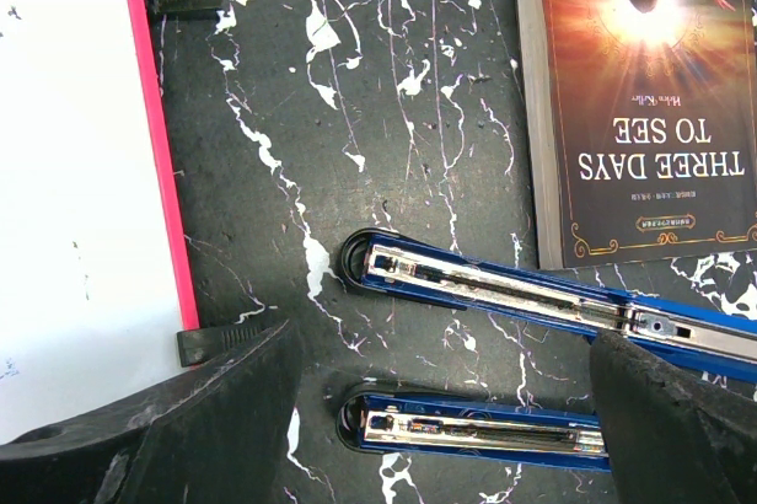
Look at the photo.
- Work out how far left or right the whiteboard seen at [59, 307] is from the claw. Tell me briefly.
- Just about 12.0cm left.
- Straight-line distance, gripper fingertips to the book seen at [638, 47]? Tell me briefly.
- Distance is 21.6cm.
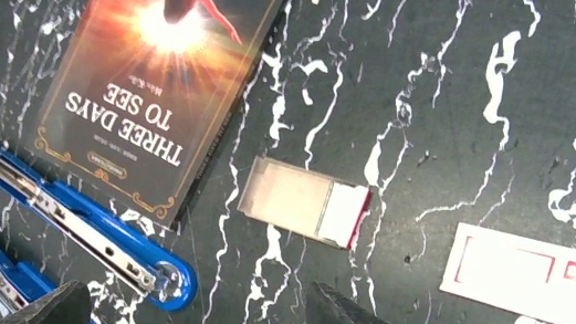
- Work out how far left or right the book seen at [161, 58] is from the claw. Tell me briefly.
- Just about 3.1cm left.
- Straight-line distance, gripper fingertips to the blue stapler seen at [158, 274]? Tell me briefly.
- Distance is 17.5cm.
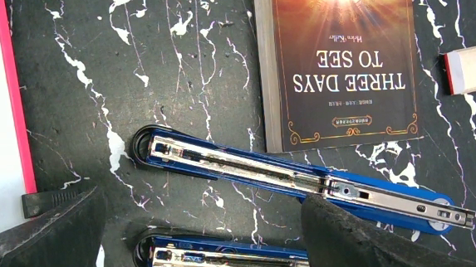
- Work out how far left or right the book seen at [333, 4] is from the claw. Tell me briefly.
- Just about 10.2cm right.
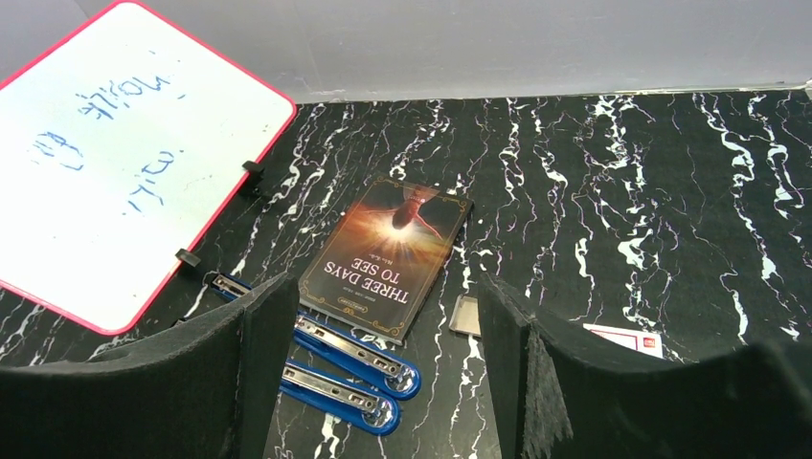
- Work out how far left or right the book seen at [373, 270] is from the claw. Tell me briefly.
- Just about 2.9cm left.
